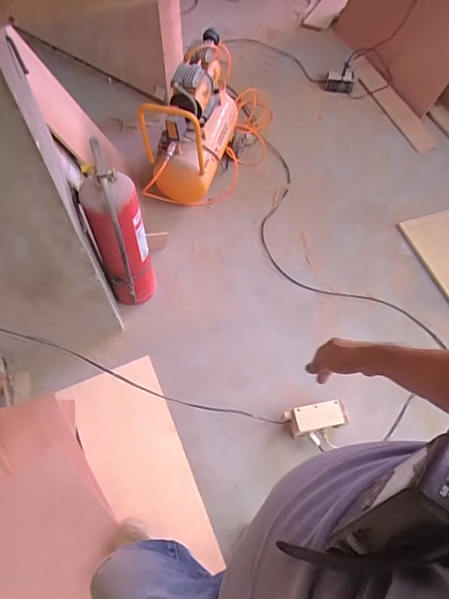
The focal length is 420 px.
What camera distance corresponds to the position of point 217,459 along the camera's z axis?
127.5cm

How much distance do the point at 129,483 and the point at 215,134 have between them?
134.0 centimetres

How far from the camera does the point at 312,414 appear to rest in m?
1.26

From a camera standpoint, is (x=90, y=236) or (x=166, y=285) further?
(x=166, y=285)

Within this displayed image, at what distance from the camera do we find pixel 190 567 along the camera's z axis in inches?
26.55

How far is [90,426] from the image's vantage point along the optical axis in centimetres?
128.1

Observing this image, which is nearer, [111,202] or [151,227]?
[111,202]

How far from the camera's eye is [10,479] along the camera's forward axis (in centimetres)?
117.8

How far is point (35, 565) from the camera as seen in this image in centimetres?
109.5

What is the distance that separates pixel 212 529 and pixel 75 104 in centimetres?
145.2

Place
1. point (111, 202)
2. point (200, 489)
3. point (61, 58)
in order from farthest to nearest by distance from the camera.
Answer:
point (61, 58) > point (200, 489) > point (111, 202)

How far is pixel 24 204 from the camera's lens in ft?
3.00

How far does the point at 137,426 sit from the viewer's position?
1.30 metres

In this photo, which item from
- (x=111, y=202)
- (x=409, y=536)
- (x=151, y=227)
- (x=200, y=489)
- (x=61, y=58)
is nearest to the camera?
(x=409, y=536)

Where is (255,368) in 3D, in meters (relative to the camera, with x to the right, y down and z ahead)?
(0.119, 0.262, 1.597)

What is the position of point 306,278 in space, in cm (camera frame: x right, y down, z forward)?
(34.0, -8.8, 173.3)

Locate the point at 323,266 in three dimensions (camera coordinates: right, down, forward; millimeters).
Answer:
(413, -138, 1734)

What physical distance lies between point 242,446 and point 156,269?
75.4 cm

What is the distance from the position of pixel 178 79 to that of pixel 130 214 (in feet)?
1.89

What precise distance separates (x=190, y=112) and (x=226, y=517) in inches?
50.59

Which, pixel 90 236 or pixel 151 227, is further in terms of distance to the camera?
pixel 151 227

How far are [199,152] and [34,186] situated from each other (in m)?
0.82

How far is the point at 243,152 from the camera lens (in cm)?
195.9
